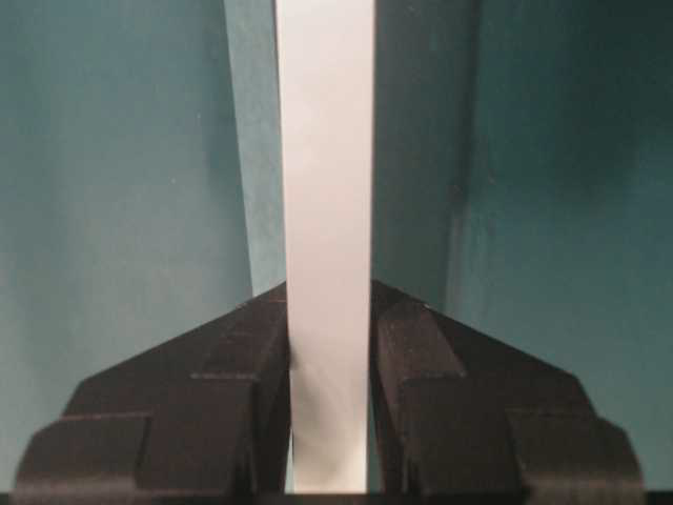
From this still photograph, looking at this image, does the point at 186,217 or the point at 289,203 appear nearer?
the point at 289,203

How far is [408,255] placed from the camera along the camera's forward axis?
19.4cm

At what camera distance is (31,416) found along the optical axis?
22.0 centimetres

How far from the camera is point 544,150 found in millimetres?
181

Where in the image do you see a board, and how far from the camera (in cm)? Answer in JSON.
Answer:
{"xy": [325, 157], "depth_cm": 11.0}

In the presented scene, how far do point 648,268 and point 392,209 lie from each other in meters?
0.074

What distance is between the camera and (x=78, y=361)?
8.33 inches

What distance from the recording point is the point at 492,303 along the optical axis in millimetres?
199

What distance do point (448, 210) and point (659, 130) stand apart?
5.8 centimetres

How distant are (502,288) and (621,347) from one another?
42mm

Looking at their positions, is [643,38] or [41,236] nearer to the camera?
[643,38]

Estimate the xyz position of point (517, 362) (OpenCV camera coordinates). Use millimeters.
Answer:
(26, 14, 97)

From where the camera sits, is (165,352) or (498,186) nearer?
(165,352)

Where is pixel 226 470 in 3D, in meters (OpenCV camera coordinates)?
(-0.011, 0.022, 0.072)

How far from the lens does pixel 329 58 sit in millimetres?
105

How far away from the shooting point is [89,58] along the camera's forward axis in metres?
0.174

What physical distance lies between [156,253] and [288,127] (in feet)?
0.327

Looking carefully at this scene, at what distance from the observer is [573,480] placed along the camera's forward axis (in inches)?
2.80
